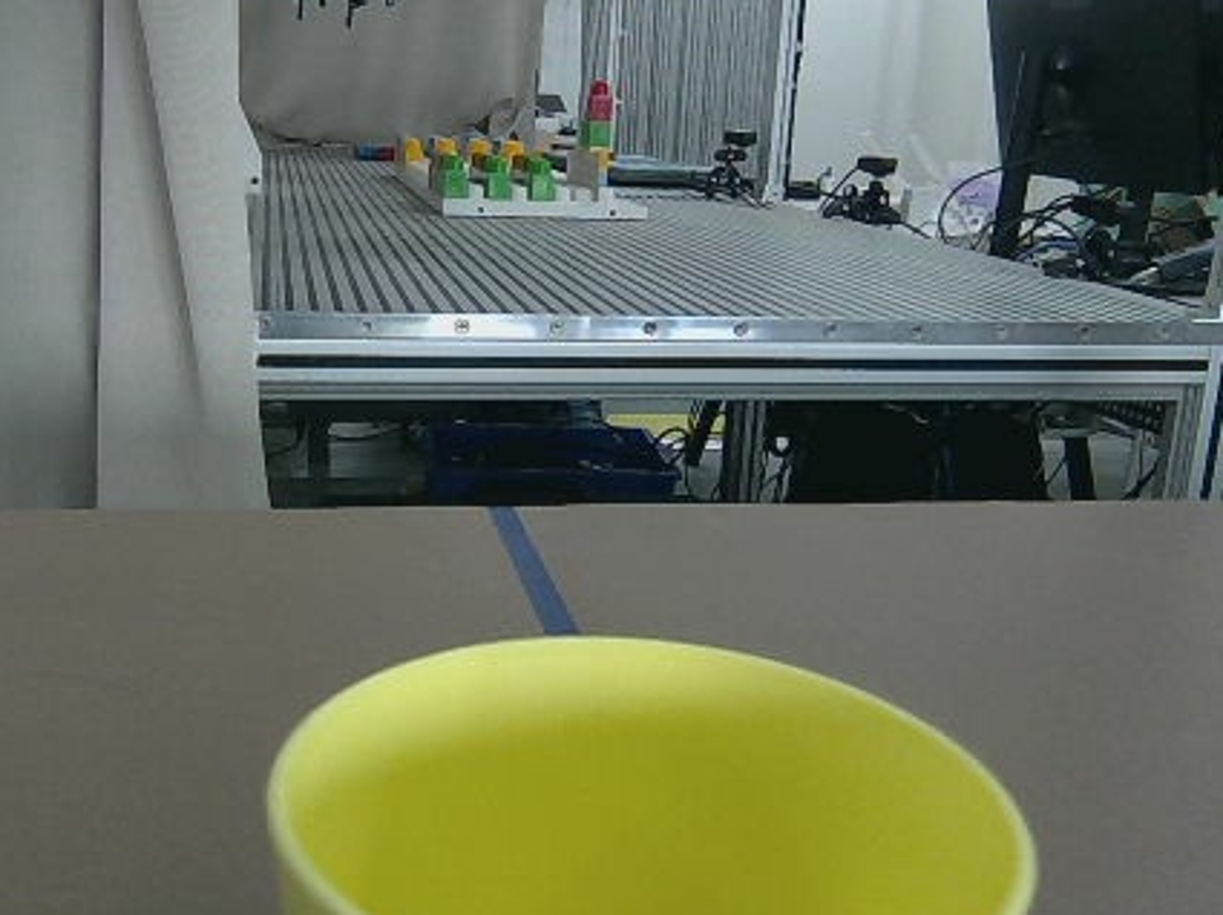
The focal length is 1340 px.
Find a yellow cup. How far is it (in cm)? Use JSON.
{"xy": [700, 893], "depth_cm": 18.2}
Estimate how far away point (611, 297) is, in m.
1.20
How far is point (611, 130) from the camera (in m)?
1.96
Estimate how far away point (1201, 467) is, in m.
1.23
